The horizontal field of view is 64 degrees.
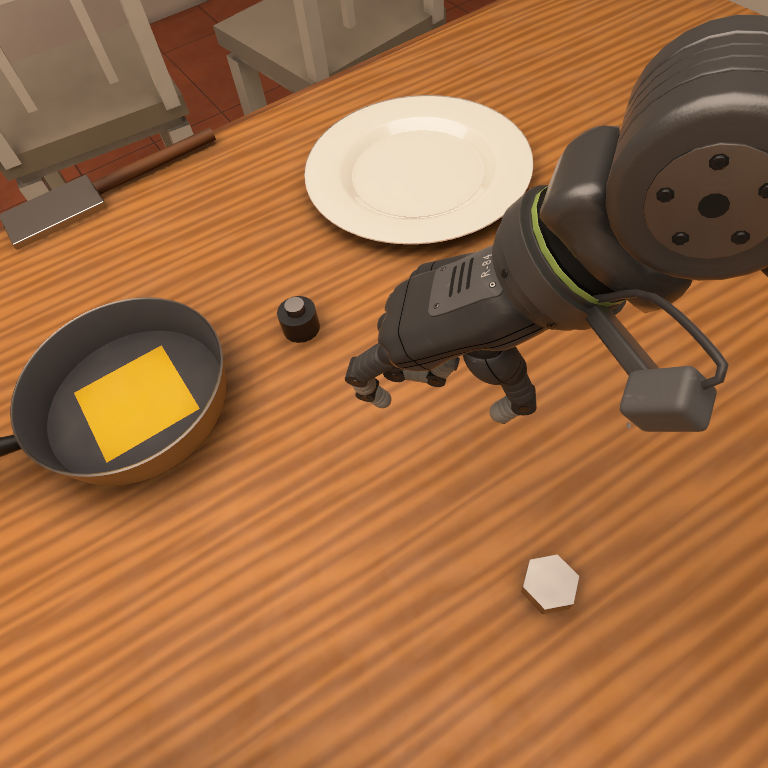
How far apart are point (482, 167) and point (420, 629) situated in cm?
54.5

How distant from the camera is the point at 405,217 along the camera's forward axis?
0.71 meters

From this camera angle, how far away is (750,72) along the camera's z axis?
178mm

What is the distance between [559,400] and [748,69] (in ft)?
1.34

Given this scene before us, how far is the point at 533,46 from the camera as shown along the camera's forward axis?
89.8cm

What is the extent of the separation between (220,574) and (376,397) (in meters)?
0.25

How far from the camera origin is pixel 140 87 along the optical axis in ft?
4.80

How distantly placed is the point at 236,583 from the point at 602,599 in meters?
0.29

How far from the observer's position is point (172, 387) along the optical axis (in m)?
0.61

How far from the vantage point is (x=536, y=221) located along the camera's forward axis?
0.800ft

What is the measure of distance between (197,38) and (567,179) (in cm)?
312.8

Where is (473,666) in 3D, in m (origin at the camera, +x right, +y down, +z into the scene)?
(0.067, 0.211, 0.454)

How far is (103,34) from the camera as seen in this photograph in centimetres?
162.1

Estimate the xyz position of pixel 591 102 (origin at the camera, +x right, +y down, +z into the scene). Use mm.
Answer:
(278, -377, 814)

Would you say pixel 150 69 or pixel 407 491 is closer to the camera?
pixel 407 491

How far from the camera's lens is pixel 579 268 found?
0.24 meters

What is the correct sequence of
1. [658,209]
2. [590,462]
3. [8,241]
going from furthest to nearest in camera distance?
[8,241] → [590,462] → [658,209]

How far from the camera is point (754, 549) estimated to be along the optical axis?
48.3 cm

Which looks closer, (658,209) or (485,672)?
(658,209)

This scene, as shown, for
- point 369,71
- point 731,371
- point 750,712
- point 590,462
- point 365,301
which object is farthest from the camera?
point 369,71

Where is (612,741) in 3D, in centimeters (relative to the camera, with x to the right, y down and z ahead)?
(15.8, 24.8, 42.1)

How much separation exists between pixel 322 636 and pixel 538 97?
0.73 m

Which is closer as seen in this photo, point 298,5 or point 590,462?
point 590,462
